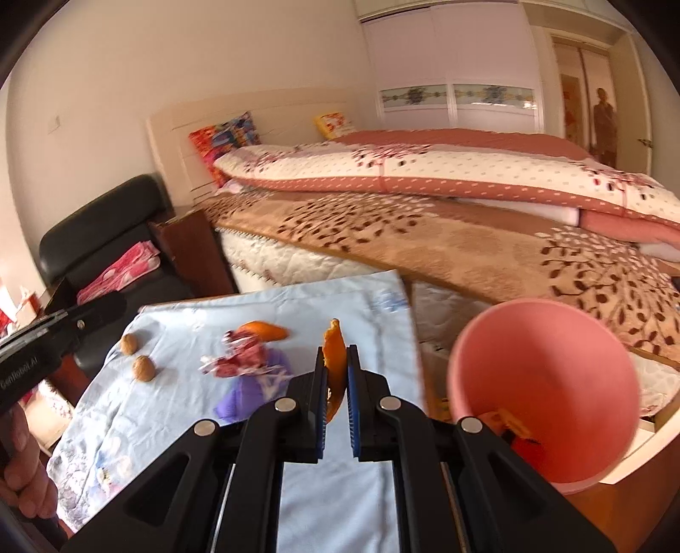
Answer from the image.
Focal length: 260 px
> Has the spot at pixel [279, 341] got more than 20 cm of space between it and the camera? True or false?
True
> Tell which is farther away: the spot at pixel [548, 369] or the spot at pixel [245, 409].
spot at pixel [548, 369]
> Say the depth of the spot at pixel [328, 150]. Measure in centimeters. A rough figure will do. Leave out the unit.
83
> Is the spot at pixel [144, 318] or is the spot at pixel [115, 241] the farther one from the camera?
spot at pixel [115, 241]
> distance from camera to the spot at pixel [444, 225]? Measure in centimeters. A rough figure will do. Leave out the unit.
48
> dist the spot at pixel [279, 341] to the spot at pixel [444, 225]? Measure in centimeters. A rough figure will do. Leave out the unit.
38
